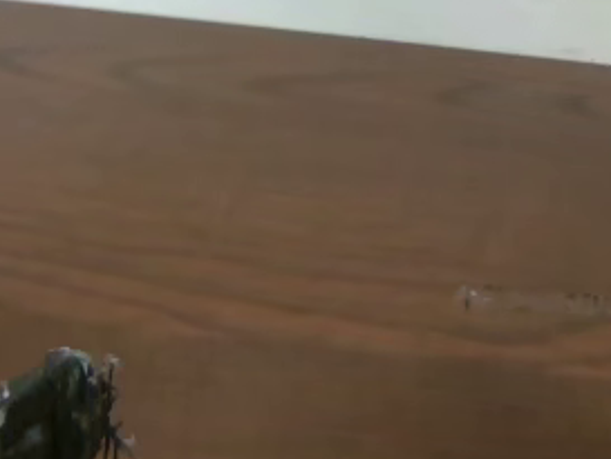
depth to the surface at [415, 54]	58.5cm
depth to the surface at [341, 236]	39.5cm
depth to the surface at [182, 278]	37.1cm
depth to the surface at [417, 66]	56.9cm
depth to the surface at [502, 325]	34.0cm
